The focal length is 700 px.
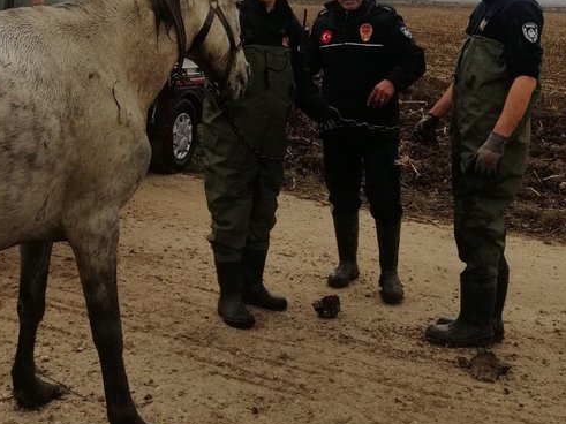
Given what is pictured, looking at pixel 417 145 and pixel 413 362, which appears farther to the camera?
pixel 417 145

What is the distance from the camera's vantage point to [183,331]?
4178 millimetres

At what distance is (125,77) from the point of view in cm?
282

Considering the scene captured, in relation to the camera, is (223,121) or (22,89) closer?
(22,89)

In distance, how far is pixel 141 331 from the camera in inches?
163

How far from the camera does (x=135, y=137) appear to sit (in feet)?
9.08

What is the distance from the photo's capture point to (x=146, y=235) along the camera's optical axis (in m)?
5.92

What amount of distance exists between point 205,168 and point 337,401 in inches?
63.4

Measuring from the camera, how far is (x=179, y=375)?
365 cm

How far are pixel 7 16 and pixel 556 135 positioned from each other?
877cm

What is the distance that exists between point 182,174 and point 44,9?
5476 millimetres

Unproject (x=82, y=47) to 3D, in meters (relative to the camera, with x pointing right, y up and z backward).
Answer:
(-0.77, 0.63, -2.69)

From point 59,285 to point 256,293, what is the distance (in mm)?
1310

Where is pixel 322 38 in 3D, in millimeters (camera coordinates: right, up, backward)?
(270, 1196, -4793)

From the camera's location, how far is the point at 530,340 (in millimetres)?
4294

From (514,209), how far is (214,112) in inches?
160

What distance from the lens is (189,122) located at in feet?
27.4

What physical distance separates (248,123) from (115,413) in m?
1.85

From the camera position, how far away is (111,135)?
2.67m

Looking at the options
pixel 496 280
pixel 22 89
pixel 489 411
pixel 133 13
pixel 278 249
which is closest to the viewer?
pixel 22 89

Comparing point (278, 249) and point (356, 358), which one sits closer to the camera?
point (356, 358)

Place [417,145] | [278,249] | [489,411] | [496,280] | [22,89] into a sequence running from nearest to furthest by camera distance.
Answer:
[22,89] < [489,411] < [496,280] < [278,249] < [417,145]

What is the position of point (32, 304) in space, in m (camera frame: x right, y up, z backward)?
(-1.13, -0.42, -3.22)
